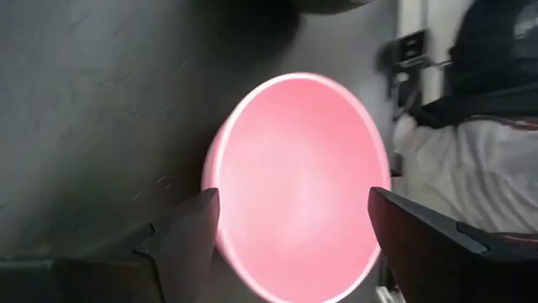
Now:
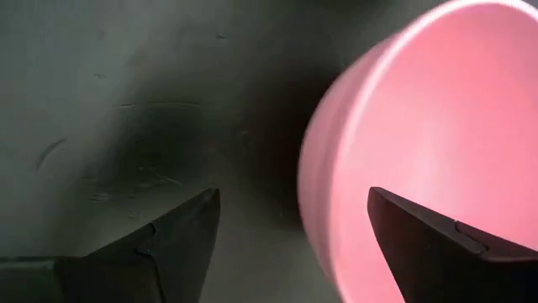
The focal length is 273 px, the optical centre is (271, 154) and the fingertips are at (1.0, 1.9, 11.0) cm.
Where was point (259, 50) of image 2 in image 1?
[164, 118]
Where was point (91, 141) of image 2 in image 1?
[32, 201]
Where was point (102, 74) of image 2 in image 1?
[38, 150]
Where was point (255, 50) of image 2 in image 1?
[162, 118]
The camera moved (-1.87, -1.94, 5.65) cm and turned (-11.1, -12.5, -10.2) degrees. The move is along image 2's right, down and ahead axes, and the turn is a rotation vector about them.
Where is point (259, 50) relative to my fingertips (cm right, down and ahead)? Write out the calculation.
Same point in image 1: (164, 118)
Lens distortion: small
With the camera's turn undone = (164, 118) rotated by (11.1, 12.5, 10.2) degrees = (237, 52)
Shift in x = 237 − 259 = -22 px
Pixels from centre = 237 − 271 = -34 px
Depth = (focal length × move right − pixels from centre × move ahead) ÷ shift = (273 × (-1.87) − (-34) × 5.65) ÷ (-22) = (-510.51 − (-192.1)) ÷ (-22) = -318.41 ÷ (-22) = 14.5 cm
Right of the camera = (x − centre x) × depth ÷ focal length = (259 − 271) × 14.5 ÷ 273 = -0.6 cm
Down from the camera = (y − centre y) × depth ÷ focal length = (50 − 154) × 14.5 ÷ 273 = -5.5 cm
Offset = (right, down, depth) − fingertips = (-0.6, -5.5, 14.5) − (1.0, 1.9, 11.0) = (-1.6, -7.4, 3.5) cm
Is that point where the fingertips would close? no
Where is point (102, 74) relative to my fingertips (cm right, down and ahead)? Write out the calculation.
Same point in image 1: (38, 150)
Lens distortion: small
With the camera's turn undone = (38, 150) rotated by (11.1, 12.5, 10.2) degrees = (128, 68)
Shift in x = 128 − 102 = 26 px
Pixels from centre = 128 − 271 = -143 px
Depth = (focal length × move right − pixels from centre × move ahead) ÷ shift = (273 × (-1.87) − (-143) × 5.65) ÷ 26 = (-510.51 − (-807.95)) ÷ 26 = 297.44 ÷ 26 = 11.4 cm
Right of the camera ≈ -7.2 cm
Down from the camera ≈ -3.4 cm
Offset = (right, down, depth) − fingertips = (-7.2, -3.4, 11.4) − (1.0, 1.9, 11.0) = (-8.2, -5.3, 0.4) cm
Is that point where the fingertips would close? no
